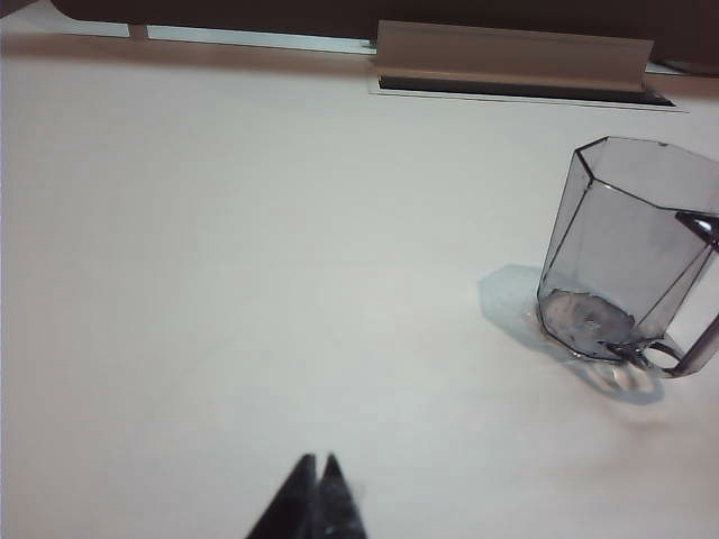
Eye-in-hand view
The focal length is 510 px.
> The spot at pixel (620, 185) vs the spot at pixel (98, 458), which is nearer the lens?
the spot at pixel (98, 458)
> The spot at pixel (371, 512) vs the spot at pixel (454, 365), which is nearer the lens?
the spot at pixel (371, 512)
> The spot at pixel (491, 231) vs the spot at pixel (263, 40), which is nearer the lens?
the spot at pixel (491, 231)
